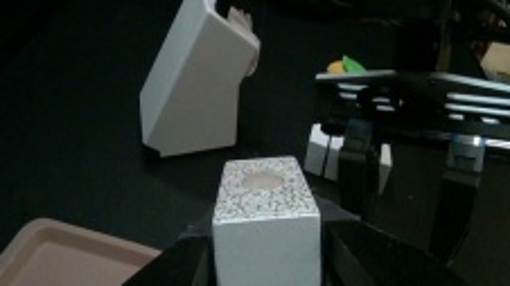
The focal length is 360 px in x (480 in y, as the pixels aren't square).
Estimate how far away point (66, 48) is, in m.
0.493
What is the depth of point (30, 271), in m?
0.303
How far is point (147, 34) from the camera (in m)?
0.532
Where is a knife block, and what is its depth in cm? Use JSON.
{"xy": [190, 97], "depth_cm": 36.5}
